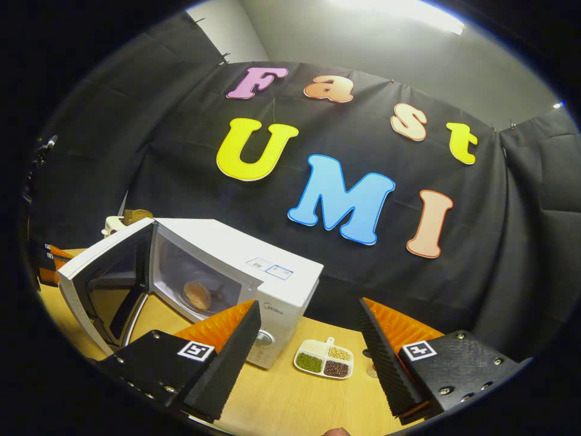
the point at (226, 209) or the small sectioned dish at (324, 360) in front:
The small sectioned dish at (324, 360).
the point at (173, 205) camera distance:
0.837 metres.
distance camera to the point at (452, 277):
0.552 metres.
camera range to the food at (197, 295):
0.426 metres.
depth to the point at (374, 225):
0.666 metres.
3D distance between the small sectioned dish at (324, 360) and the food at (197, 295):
0.383 metres.
